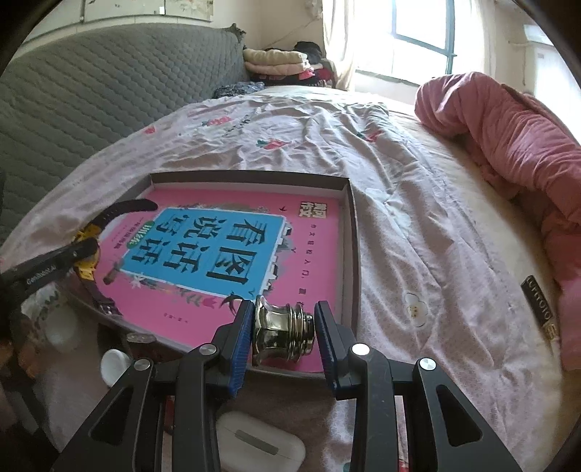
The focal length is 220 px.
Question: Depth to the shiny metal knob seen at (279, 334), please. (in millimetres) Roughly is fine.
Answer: 101 mm

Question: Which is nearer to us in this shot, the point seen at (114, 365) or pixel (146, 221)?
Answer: the point seen at (114, 365)

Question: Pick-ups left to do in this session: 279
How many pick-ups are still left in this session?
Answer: There are 279 pick-ups left.

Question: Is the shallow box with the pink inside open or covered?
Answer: It is open.

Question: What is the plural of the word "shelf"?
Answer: Shelves

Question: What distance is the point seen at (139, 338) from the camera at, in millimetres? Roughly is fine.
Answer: 101 mm

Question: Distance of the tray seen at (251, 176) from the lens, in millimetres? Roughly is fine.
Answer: 278 mm

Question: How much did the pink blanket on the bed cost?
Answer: The photo can't tell me that.

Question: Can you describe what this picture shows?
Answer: A black gripper holds a shiny metallic object by a shallow pink-lined box on a bed, with a second gripper at the left and a window behind.

